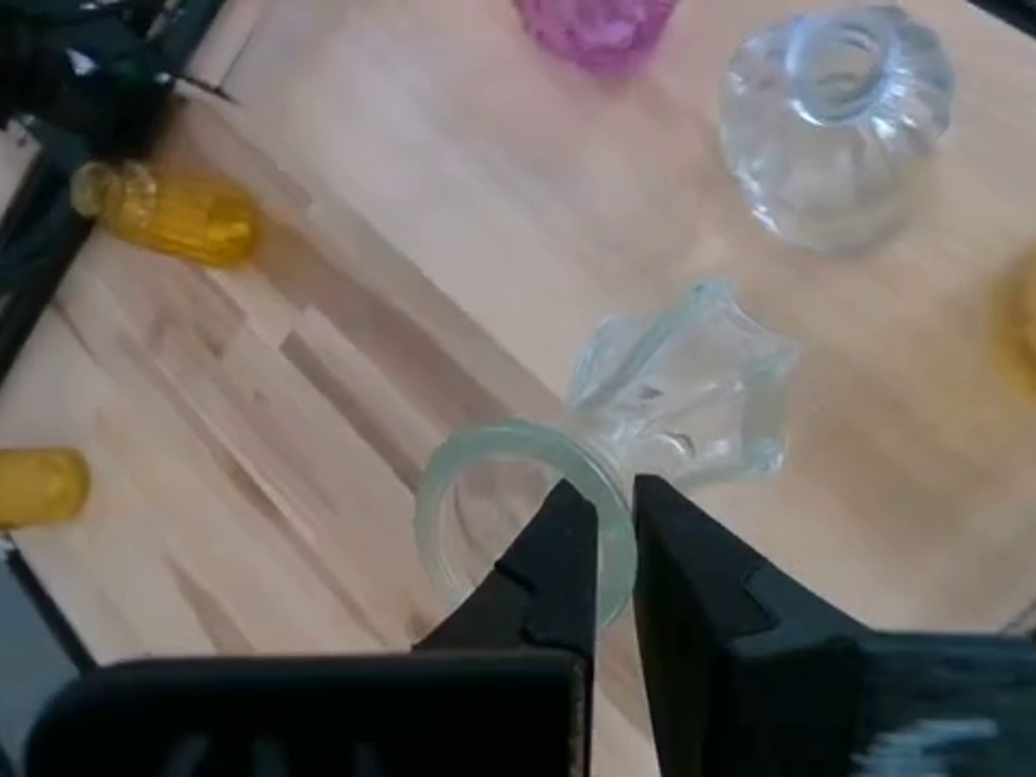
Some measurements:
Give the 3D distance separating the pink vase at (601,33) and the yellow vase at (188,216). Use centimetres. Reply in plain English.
The pink vase at (601,33) and the yellow vase at (188,216) are 35.0 cm apart.
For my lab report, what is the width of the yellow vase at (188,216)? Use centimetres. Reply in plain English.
A gripper closing on the yellow vase at (188,216) needs an opening of about 5.0 cm.
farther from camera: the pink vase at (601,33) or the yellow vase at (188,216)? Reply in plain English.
Comparing how far the pink vase at (601,33) and the yellow vase at (188,216) are from the camera, the farther is the yellow vase.
